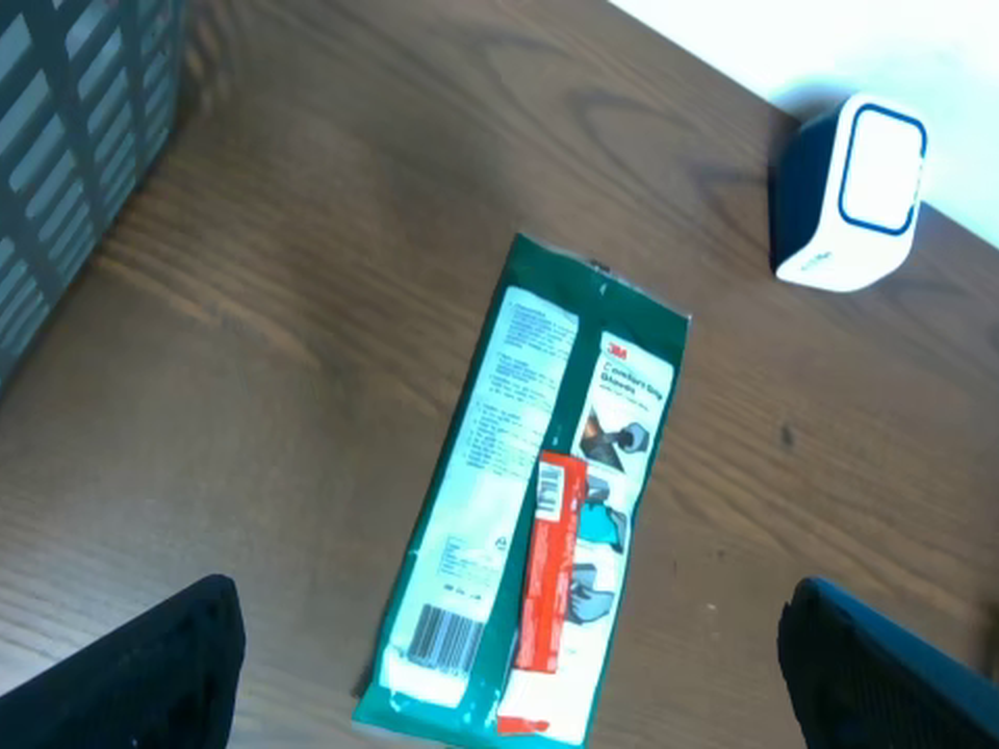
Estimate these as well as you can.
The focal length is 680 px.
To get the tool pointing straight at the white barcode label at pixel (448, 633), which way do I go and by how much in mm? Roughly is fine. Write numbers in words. Left thirty-two millimetres / down two hundred fifteen millimetres
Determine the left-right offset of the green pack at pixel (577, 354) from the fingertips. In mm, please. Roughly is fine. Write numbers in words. Right forty-four millimetres
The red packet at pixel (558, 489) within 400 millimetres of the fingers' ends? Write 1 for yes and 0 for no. 1
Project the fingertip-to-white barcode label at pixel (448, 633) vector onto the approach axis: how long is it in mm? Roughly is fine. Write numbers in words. One hundred ninety-seven millimetres
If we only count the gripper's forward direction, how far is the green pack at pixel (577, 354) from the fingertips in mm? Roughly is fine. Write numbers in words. Three hundred twenty-three millimetres
